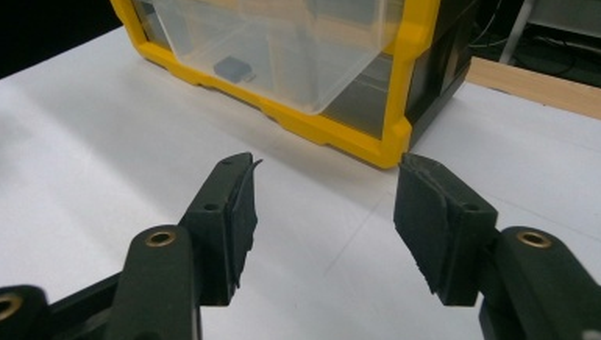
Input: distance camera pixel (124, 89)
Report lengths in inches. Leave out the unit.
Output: 16.6
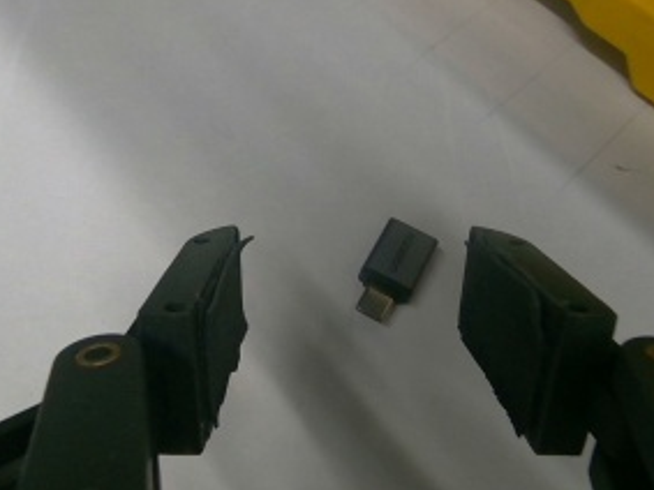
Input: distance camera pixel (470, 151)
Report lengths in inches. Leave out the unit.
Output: 6.0
